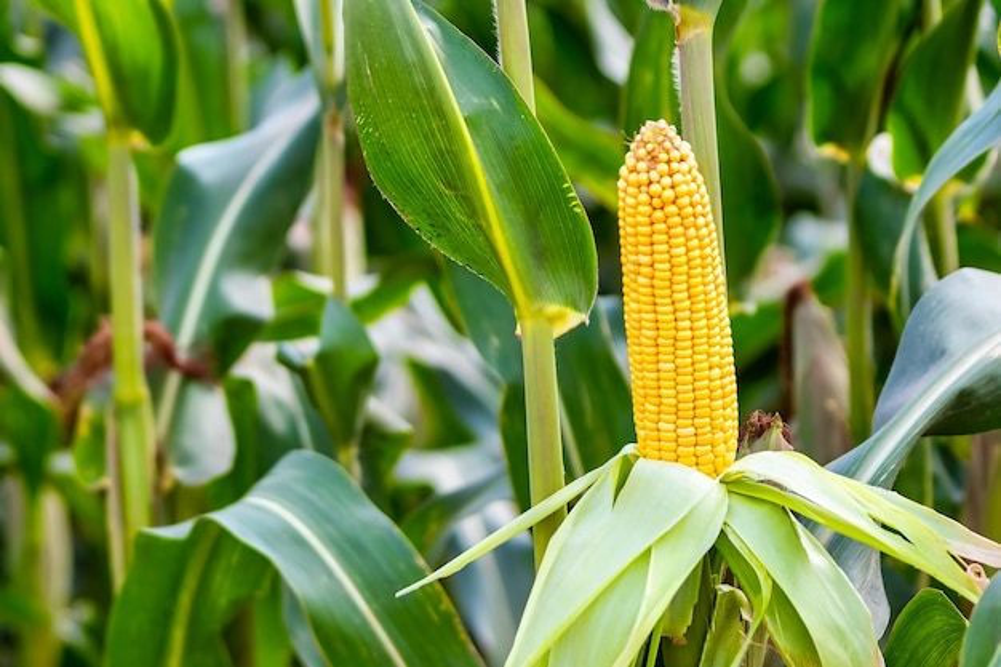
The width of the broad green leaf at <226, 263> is 83 mm.
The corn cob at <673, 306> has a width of 46 mm.
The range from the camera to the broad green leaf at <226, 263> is 1330 mm.
